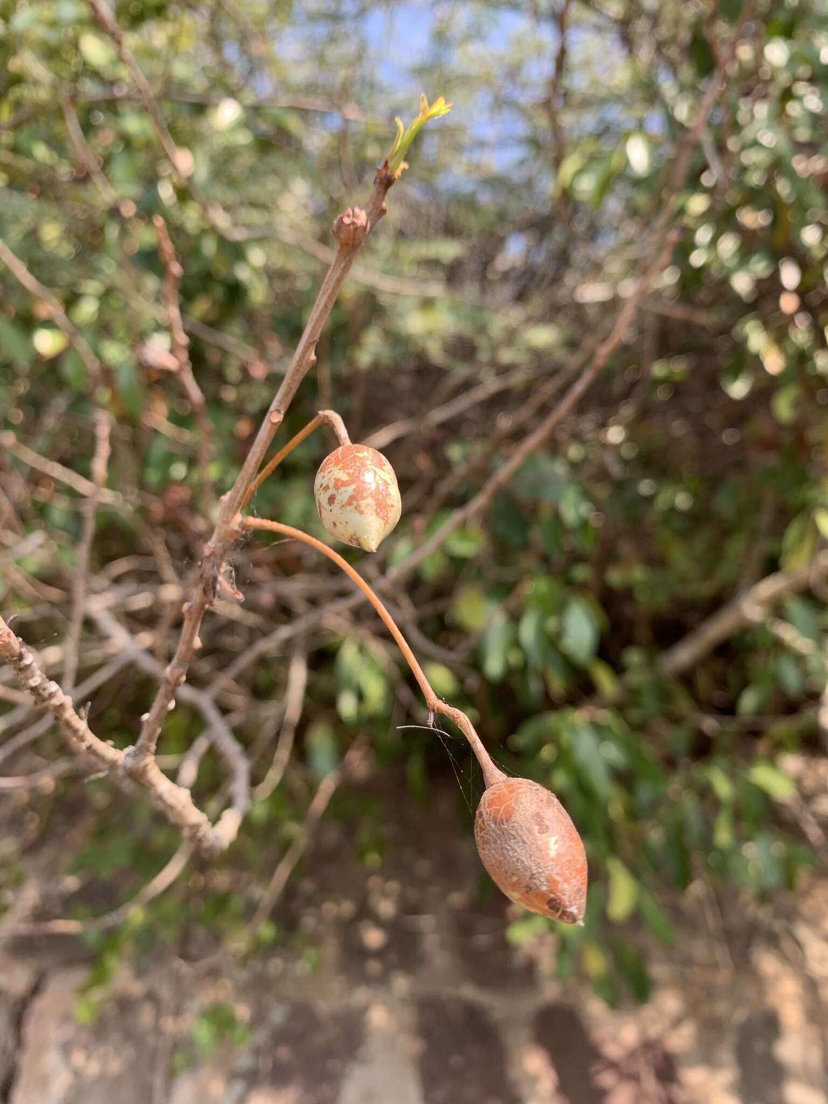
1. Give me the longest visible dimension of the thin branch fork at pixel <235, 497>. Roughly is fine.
5 in
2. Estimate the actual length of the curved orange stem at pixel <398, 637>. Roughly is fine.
3 in
